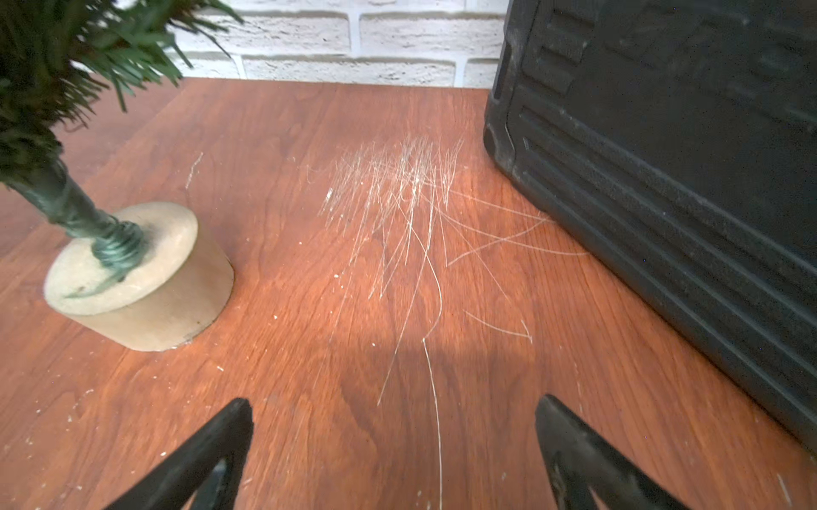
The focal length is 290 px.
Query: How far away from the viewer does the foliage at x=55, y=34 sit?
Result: Approx. 9.0 cm.
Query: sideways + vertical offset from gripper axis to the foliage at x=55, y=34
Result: Left: 10.8 cm / up: 10.5 cm.
